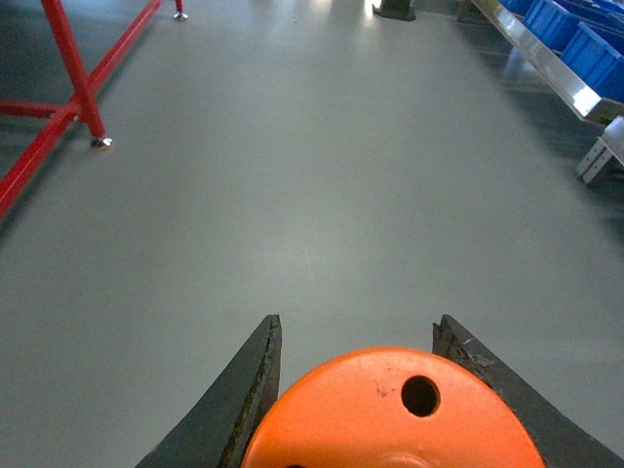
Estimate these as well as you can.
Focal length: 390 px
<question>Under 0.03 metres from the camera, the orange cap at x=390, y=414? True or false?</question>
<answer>false</answer>
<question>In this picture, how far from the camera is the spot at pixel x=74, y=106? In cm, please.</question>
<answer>150.1</answer>
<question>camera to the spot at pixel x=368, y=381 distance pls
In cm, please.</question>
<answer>6.8</answer>
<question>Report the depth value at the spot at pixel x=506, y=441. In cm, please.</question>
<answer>6.5</answer>
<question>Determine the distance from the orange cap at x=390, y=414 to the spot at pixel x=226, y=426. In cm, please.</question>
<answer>2.6</answer>
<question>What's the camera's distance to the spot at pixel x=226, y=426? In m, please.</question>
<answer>0.063</answer>
